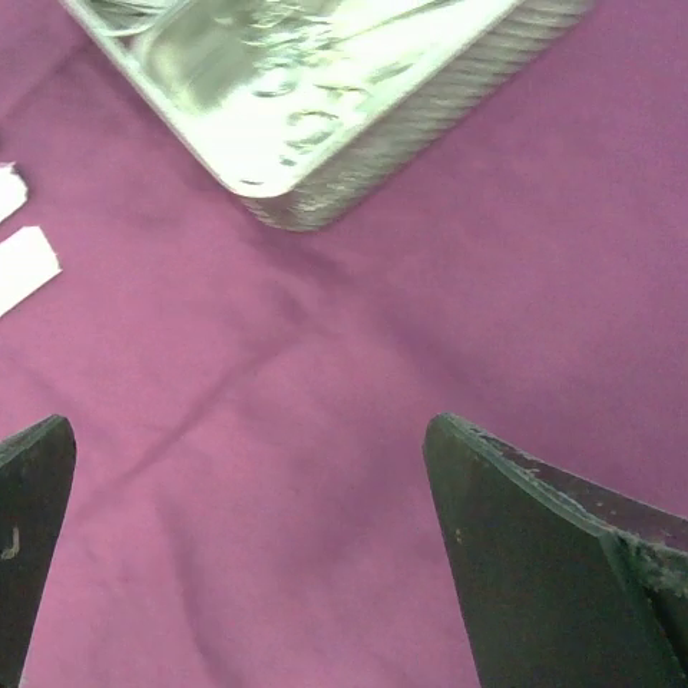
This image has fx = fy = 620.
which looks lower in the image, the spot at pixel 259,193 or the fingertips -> The fingertips
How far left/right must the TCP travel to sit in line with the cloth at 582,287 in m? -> Right by 0.168 meters
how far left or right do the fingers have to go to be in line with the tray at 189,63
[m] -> Left by 0.043 meters
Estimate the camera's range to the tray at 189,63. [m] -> 0.428 meters
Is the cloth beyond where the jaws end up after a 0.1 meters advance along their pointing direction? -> Yes
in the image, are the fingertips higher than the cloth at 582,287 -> No
